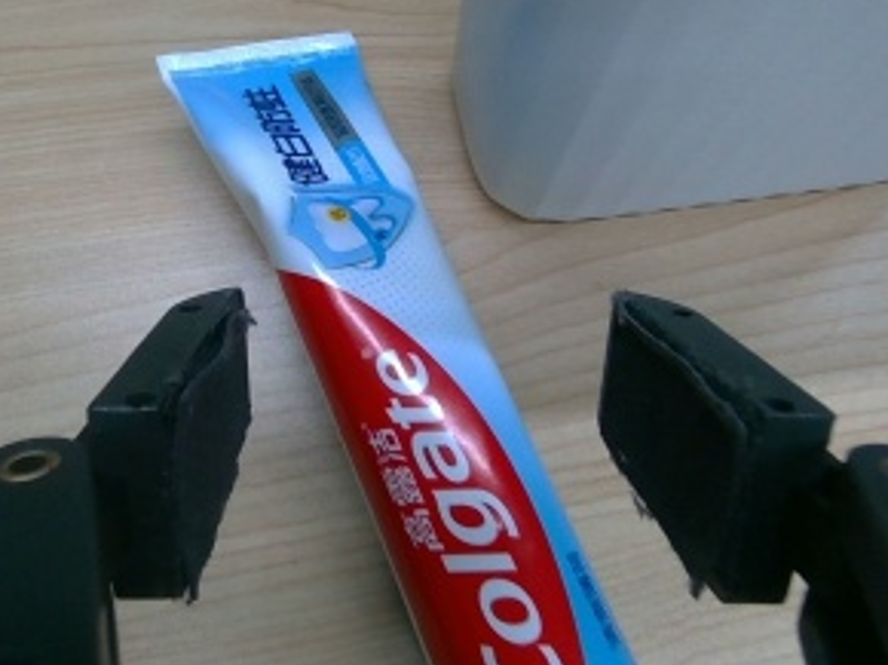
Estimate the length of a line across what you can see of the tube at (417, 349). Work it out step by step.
Actual span ≈ 3.6 cm
Opposite edges: (326, 391), (474, 324)
Span in pixels = √((474 - 326)² + (391 - 324)²) = 162 px
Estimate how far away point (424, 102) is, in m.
0.205
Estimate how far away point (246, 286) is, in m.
0.182
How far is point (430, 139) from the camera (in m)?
0.200
